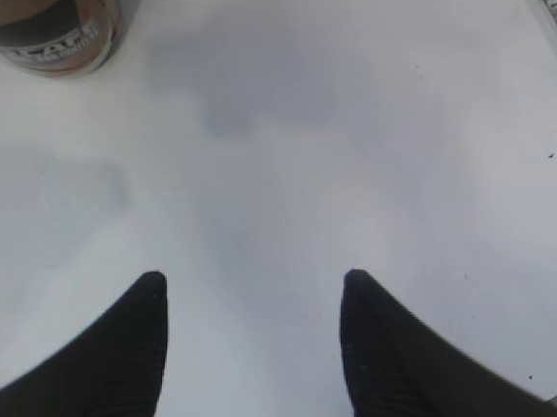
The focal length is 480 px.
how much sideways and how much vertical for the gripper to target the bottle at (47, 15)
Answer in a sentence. For the TCP to aim directly at the bottle at (47, 15), the required in-plane correction is 6.5 cm to the left and 6.7 cm up.
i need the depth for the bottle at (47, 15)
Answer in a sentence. The scene depth at the bottle at (47, 15) is 14.9 cm.
